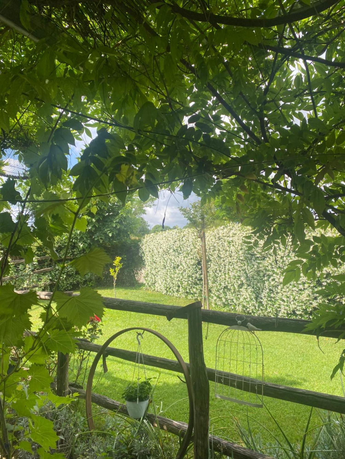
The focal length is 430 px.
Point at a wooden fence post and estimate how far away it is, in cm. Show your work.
Position in the image: (62, 368)
Edge pixels: (60, 396), (68, 291)
Size in the image = sqrt((68 - 60)^2 + (396 - 291)^2) = 105 px
Physical size: about 92.4 cm
Distance from the camera = focal length * physical size / size in the image = 430 * 92.4 / 105 = 378.4 cm
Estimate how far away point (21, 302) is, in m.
1.749
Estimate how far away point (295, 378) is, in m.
4.943
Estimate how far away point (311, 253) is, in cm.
224.5
